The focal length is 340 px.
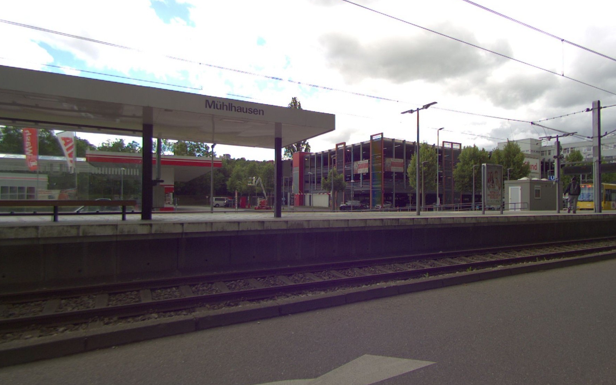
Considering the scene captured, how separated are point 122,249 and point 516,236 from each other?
14350 mm

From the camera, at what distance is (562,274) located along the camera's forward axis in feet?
21.6

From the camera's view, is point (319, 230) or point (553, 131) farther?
point (553, 131)

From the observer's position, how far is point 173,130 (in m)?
10.2

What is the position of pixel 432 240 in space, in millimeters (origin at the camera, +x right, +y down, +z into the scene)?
(4231, 1564, 11665)

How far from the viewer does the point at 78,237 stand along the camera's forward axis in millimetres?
6369

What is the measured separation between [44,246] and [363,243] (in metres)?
7.63

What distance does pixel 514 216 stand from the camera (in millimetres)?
12925

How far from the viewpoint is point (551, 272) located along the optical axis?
269 inches

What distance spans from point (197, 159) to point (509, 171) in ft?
154

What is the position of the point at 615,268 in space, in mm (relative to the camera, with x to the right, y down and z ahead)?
(6656, 1566, 7357)

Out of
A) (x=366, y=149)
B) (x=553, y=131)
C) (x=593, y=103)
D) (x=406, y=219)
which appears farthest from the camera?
(x=366, y=149)

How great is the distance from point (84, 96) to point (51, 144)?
78006 mm

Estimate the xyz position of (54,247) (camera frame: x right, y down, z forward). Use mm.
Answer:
(-4860, 1016, 6638)

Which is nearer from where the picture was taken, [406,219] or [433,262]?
[433,262]

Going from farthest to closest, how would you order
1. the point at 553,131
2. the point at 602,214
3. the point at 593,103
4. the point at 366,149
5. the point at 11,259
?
1. the point at 366,149
2. the point at 593,103
3. the point at 553,131
4. the point at 602,214
5. the point at 11,259

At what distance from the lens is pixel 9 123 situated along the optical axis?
30.4 feet

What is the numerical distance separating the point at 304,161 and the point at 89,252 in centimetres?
6935

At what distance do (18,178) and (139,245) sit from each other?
61.0 m

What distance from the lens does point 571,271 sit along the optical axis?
22.9 feet

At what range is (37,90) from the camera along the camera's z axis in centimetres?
634

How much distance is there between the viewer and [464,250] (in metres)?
10.4

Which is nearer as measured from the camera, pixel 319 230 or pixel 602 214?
pixel 319 230
